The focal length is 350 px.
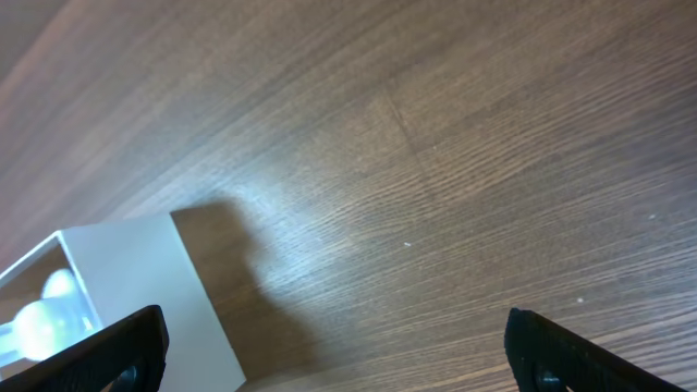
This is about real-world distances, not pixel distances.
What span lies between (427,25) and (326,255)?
0.195 metres

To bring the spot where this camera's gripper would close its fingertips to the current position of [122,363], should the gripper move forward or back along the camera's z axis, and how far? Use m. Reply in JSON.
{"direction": "back", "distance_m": 0.021}

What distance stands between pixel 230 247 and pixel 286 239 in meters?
0.063

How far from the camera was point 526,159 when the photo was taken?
240 millimetres

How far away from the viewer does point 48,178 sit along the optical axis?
42.5 cm

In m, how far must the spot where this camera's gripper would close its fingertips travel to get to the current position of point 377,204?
0.189

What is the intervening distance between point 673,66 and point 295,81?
0.254 meters

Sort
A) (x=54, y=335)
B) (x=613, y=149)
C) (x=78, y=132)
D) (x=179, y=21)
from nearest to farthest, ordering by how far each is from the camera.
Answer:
(x=613, y=149)
(x=54, y=335)
(x=179, y=21)
(x=78, y=132)

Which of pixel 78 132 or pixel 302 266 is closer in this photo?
pixel 302 266

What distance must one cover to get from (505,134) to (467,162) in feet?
0.103

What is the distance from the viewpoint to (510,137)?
243mm

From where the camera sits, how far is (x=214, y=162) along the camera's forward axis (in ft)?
1.094

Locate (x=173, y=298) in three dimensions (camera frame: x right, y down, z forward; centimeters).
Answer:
(-15.5, 9.4, 31.6)

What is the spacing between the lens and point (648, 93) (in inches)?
8.42

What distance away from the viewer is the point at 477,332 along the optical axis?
26.0 centimetres

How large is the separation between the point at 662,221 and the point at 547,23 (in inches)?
5.69

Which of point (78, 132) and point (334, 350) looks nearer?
point (334, 350)

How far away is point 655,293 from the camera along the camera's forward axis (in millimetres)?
220

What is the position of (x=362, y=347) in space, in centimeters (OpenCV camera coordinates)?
(1.4, 12.8, 29.4)

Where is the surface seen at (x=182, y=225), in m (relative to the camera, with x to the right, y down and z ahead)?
(-0.163, 0.031, 0.353)

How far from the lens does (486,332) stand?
25.8cm

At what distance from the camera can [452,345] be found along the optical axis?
0.267m

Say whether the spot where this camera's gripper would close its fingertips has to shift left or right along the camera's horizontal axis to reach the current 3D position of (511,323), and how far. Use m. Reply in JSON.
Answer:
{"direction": "right", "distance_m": 0.045}

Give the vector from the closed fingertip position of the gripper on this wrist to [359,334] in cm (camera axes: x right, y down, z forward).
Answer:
(1.2, 8.2, 19.9)

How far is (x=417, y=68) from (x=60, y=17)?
0.412m

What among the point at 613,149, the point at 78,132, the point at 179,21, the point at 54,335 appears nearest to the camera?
the point at 613,149

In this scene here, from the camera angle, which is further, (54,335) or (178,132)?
(178,132)
